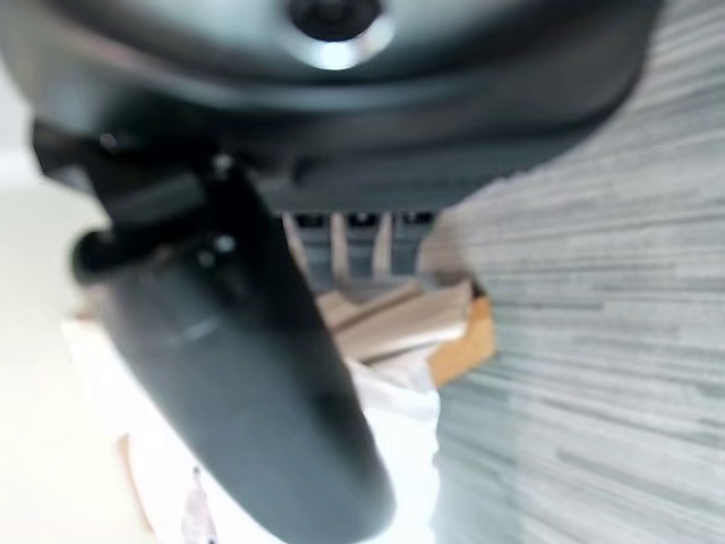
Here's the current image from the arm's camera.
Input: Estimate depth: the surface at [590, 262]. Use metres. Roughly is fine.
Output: 0.56 metres, roughly.
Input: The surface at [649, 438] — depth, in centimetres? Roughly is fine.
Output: Close to 56 centimetres.
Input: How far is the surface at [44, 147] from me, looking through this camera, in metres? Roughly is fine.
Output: Its depth is about 0.05 metres.
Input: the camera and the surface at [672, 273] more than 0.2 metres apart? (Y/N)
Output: Y
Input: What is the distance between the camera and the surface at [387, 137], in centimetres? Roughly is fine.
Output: 5 centimetres.
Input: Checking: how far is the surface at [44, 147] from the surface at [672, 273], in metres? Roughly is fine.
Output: It's about 0.66 metres.
